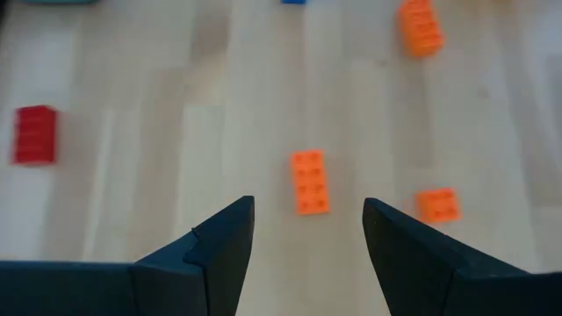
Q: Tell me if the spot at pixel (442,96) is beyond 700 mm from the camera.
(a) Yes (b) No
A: b
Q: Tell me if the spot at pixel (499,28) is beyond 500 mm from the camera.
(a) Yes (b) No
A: b
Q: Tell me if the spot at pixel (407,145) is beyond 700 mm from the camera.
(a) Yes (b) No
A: b
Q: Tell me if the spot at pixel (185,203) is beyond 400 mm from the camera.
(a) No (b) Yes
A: a
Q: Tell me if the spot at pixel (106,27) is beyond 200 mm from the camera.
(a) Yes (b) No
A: a
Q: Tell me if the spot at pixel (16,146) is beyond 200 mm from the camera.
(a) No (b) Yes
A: b
